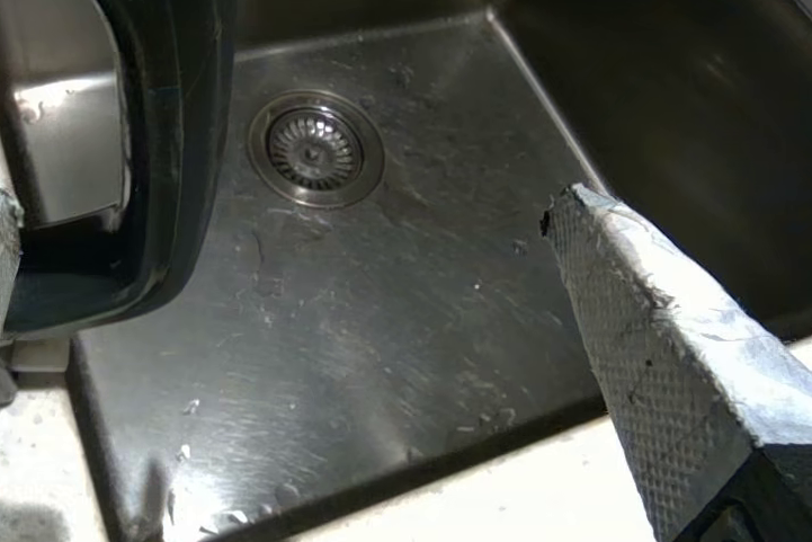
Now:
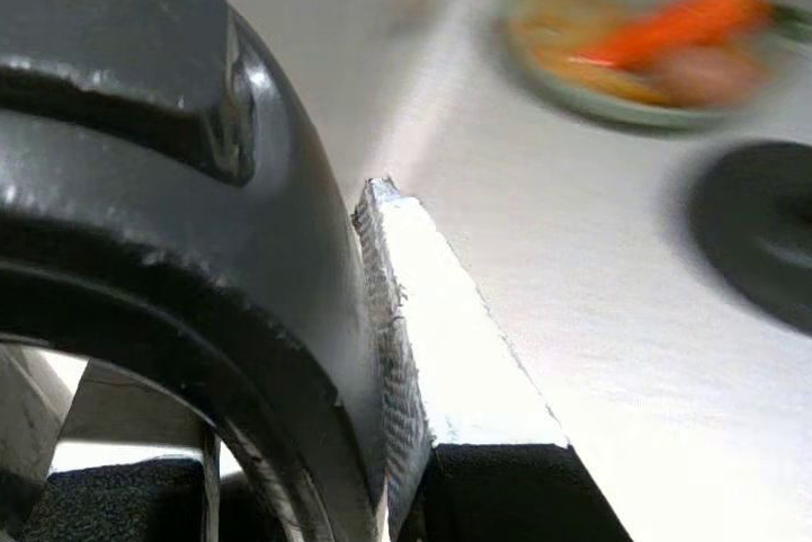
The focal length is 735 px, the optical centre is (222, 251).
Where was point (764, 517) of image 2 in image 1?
out of view
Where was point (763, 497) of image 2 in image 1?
out of view
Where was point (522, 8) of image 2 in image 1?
out of view
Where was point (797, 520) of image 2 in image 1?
out of view
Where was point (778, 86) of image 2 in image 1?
out of view
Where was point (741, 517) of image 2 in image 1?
out of view
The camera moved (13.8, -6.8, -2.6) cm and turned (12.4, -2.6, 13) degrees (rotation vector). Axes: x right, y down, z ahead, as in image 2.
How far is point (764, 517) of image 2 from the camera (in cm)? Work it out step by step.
Match in image 1: out of view, so can't triangulate
Estimated depth ≈ 32.1 cm
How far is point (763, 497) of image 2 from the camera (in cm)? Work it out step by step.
Match in image 1: out of view, so can't triangulate
Estimated depth ≈ 32.7 cm
